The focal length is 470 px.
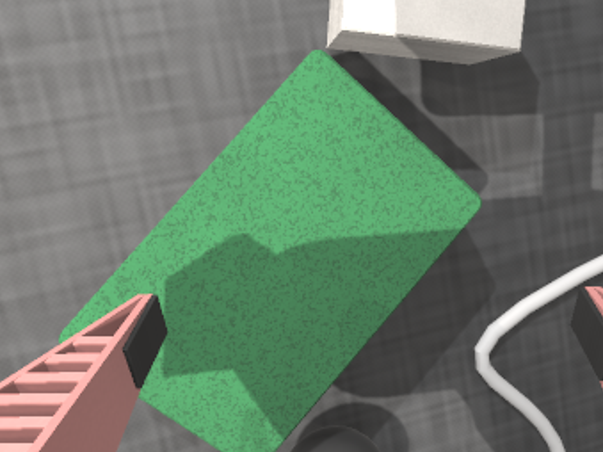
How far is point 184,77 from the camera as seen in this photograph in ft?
0.56

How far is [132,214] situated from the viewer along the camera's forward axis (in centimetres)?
18.0

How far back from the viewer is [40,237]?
18.0 centimetres

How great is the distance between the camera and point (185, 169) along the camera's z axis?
0.581 ft

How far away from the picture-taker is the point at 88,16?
0.534 feet

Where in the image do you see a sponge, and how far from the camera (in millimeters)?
(287,260), 149 millimeters

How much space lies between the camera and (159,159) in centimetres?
17.6

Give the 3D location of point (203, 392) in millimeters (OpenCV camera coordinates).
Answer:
(-28, 49, 157)

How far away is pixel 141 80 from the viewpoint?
16.9cm

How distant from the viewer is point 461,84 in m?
0.17
